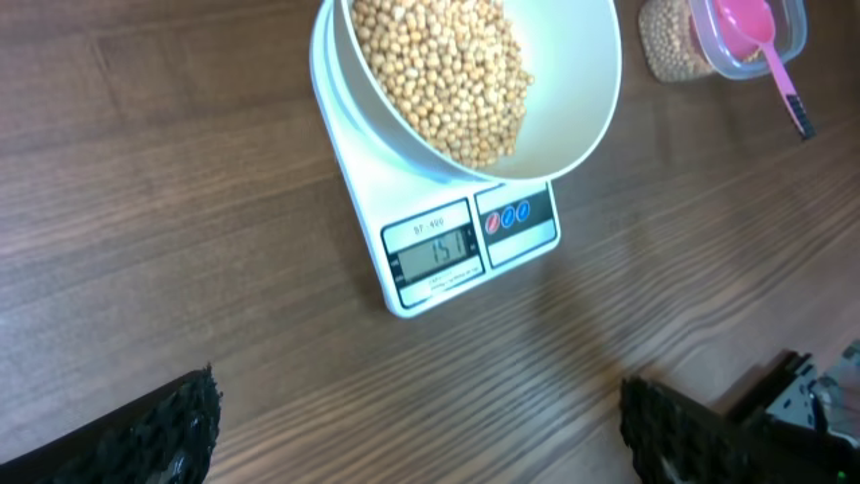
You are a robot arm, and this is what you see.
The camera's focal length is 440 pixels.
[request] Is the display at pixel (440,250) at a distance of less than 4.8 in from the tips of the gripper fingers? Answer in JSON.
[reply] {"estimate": false}
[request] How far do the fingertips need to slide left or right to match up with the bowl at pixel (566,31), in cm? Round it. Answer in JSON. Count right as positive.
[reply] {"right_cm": 9}
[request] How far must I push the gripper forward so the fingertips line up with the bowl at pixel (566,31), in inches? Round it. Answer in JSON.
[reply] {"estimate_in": 9}
